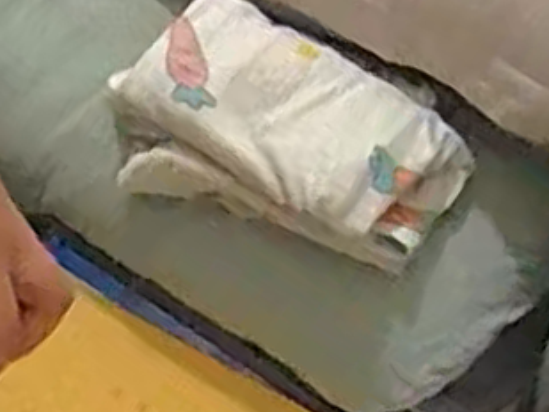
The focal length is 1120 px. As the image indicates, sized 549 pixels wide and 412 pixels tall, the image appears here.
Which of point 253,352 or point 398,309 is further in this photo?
point 253,352

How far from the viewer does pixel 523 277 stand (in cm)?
63.4

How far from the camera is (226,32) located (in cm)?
64.9

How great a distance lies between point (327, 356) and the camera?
637mm

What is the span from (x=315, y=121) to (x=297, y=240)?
0.07 meters

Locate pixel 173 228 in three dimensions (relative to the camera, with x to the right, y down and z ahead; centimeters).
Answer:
(-5.9, 1.3, 65.7)

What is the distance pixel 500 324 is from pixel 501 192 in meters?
0.07

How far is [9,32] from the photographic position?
69.0 centimetres

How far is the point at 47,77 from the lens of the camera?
67.7 cm

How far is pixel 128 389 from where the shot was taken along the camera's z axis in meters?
0.69

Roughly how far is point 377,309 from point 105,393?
18.1cm

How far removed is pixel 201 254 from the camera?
0.66 metres

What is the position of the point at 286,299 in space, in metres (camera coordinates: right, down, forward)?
(0.007, 0.053, 0.640)

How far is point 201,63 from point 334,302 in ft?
0.50

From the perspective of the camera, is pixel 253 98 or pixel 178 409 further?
pixel 178 409

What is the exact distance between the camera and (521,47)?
60.4 centimetres

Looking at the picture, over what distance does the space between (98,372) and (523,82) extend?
306mm

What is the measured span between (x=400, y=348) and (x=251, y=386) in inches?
4.41

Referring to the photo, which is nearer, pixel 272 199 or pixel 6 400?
pixel 272 199

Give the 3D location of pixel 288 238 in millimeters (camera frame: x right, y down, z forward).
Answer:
(8, 19, 635)

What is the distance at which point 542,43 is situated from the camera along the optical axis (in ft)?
1.97
